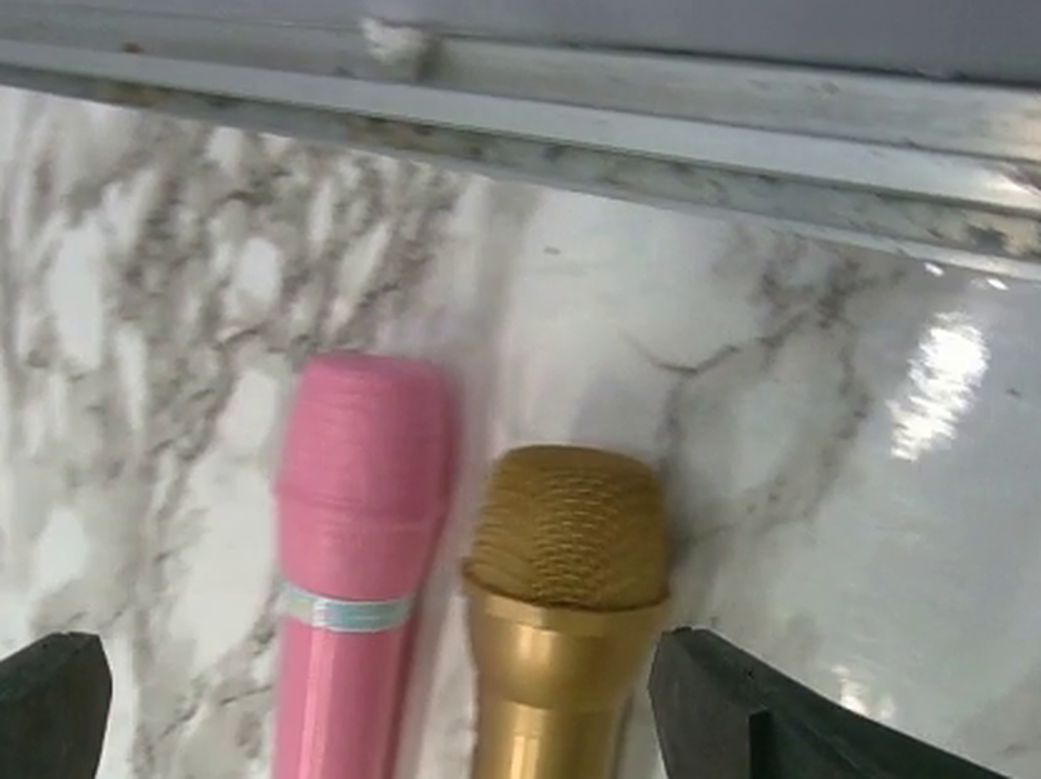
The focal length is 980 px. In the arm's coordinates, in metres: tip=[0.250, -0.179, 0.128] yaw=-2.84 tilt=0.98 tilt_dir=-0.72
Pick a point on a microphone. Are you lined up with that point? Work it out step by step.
Microphone: at (565, 570)
Spot straight below the gripper: (627, 587)
Offset right in the image ≈ -0.010 m
Offset up in the image ≈ 0.004 m
Image right, in the arm's axes = (cos(yaw), sin(yaw)) = (cos(-2.84), sin(-2.84)) = (-0.955, -0.297)
Image up, in the arm's axes = (-sin(yaw), cos(yaw)) = (0.297, -0.955)
Move = offset right * image right + offset up * image up = -0.010 * (-0.955, -0.297) + 0.004 * (0.297, -0.955) = (0.011, -0.001) m
Target = tip + move = (0.250, -0.179) + (0.011, -0.001) = (0.261, -0.180) m
Length of the move = sqrt(0.011^2 + (-0.001)^2) = 0.011 m
Lined up (within 0.02 m)? 0.011 < 0.02, so yes
